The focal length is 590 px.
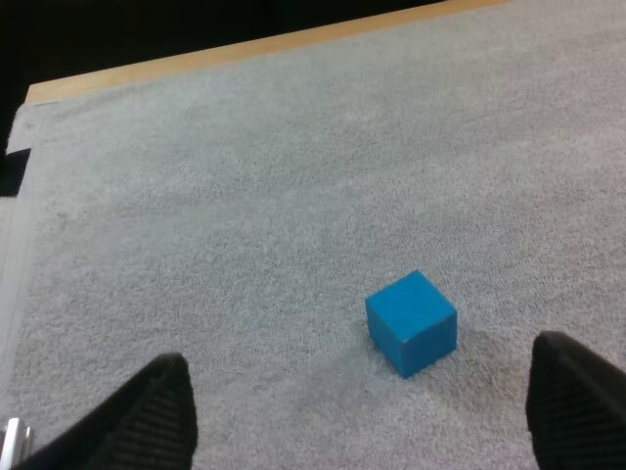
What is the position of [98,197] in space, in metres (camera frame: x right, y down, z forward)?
(-0.151, -0.032, 0.399)

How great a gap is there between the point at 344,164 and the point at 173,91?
21.2 cm

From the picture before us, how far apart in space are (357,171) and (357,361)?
0.151 meters

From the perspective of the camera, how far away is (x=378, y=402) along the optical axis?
0.824ft

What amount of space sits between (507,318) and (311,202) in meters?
0.140

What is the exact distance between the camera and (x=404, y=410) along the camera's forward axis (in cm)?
24.8

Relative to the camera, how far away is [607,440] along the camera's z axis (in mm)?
75

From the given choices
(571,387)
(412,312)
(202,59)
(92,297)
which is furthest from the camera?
(202,59)

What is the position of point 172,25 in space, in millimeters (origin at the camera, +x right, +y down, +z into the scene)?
(-174, -251, 685)

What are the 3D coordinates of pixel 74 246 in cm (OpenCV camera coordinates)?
(-15.1, 0.0, 36.1)

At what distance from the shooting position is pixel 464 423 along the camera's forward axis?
0.240 m

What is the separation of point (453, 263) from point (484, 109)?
0.517ft

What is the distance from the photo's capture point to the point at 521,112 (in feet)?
1.336

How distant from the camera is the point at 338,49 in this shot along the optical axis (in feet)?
1.793

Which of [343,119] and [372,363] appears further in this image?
[343,119]

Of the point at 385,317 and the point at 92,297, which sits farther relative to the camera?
the point at 92,297

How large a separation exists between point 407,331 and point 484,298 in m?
0.060

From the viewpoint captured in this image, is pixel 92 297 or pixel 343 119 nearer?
pixel 92 297

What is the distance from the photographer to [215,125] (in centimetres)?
45.6

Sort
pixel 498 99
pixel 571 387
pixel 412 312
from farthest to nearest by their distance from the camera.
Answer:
pixel 498 99, pixel 412 312, pixel 571 387

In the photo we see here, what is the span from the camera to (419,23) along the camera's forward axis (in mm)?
568

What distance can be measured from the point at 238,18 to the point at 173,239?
398 mm

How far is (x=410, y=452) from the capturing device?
0.234m
